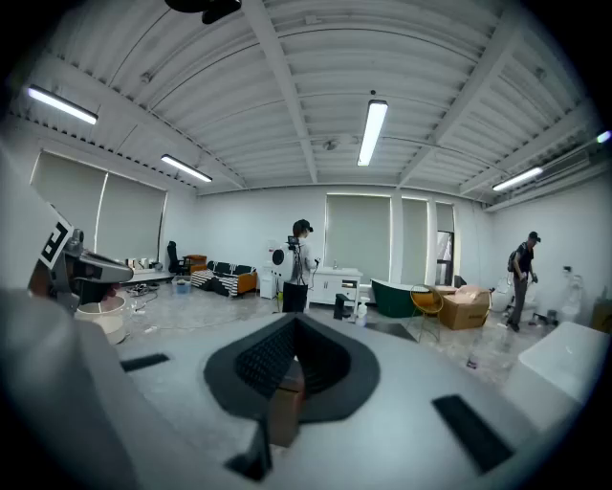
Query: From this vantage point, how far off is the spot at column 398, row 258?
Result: 2823 millimetres or so.
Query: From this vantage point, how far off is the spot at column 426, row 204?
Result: 2773 millimetres or so.
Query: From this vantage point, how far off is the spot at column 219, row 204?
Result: 3808 millimetres or so.
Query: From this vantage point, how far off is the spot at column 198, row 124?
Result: 1464 millimetres or so.
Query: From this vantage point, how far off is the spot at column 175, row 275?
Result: 3199 millimetres or so.
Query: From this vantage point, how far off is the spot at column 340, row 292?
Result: 2594 millimetres or so.
